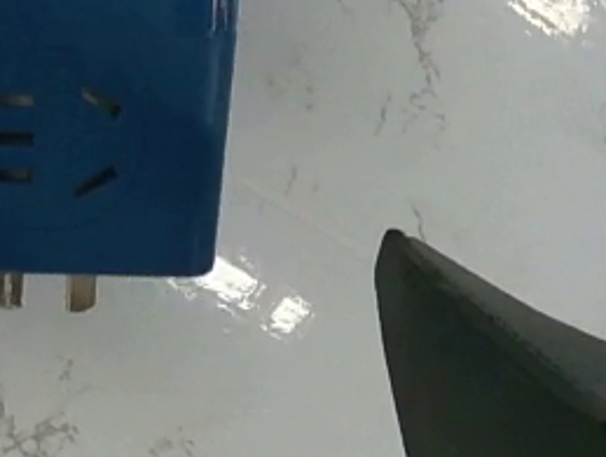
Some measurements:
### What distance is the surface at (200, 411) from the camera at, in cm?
Roughly 24.0 centimetres.

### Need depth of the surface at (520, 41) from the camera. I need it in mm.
Roughly 224 millimetres.

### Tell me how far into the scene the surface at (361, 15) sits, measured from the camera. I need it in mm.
Roughly 211 millimetres.

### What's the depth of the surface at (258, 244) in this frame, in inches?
Roughly 8.9 inches.

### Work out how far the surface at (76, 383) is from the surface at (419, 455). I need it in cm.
Roughly 11.8 centimetres.

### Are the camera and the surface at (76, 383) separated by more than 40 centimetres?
No.

